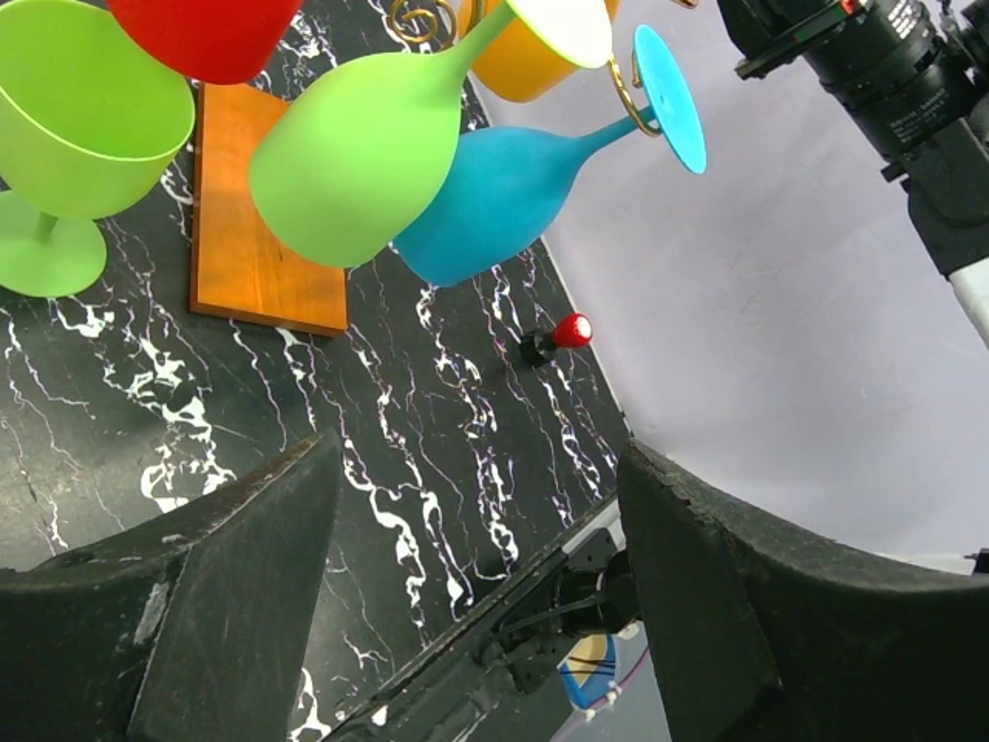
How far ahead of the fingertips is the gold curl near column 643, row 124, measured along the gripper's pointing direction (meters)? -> Around 0.182 m
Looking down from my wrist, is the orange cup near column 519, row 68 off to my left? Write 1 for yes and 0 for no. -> 0
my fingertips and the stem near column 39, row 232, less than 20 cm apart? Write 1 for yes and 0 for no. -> 0
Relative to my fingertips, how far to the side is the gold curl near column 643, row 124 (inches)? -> Right: 2.9 in
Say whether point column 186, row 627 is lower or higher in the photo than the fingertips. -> Lower
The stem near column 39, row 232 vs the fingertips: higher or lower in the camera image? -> Higher
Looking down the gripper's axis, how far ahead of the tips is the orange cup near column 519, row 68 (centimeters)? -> Around 33.3 cm
